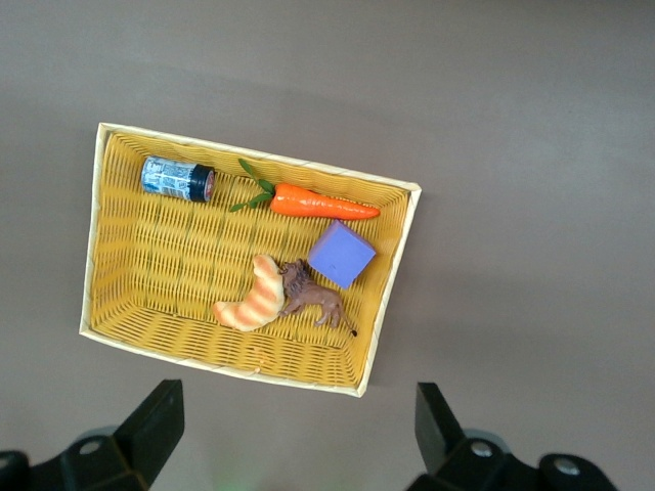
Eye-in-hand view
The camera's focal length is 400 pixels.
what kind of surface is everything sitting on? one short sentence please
it's all on a plain, smooth grey surface.
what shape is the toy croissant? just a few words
a curved crescent
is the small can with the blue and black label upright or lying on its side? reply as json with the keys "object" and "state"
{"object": "can", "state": "lying on its side"}
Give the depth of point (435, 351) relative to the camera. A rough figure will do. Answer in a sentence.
The camera sees point (435, 351) at a depth of 585 mm.
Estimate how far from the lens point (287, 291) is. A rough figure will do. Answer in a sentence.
The camera sees point (287, 291) at a depth of 542 mm.
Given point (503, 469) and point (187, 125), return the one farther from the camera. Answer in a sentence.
Between point (503, 469) and point (187, 125), the more distant from the lens is point (187, 125).
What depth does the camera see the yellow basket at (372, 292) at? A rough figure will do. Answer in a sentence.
The yellow basket at (372, 292) sits 533 mm from the camera.
